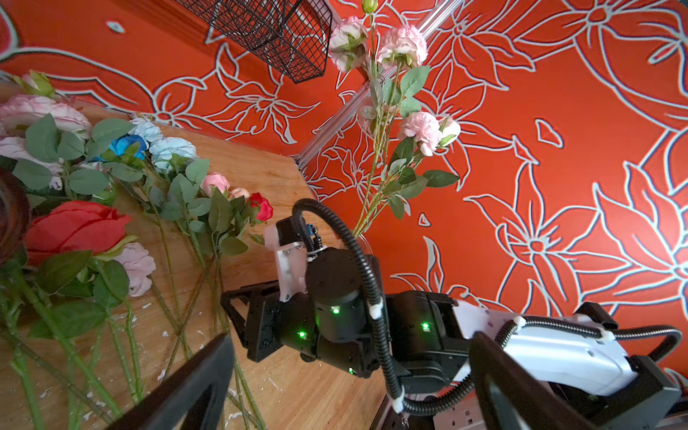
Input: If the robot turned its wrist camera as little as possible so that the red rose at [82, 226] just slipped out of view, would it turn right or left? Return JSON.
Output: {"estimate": "right"}
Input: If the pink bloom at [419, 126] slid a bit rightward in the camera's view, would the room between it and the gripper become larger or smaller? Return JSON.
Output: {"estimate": "larger"}
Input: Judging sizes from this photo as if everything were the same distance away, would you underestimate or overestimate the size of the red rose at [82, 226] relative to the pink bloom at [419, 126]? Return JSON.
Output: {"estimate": "overestimate"}
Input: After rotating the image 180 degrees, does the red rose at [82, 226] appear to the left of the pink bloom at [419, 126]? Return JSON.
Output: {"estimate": "no"}
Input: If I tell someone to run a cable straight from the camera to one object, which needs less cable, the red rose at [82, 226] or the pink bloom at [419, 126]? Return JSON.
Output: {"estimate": "the red rose"}
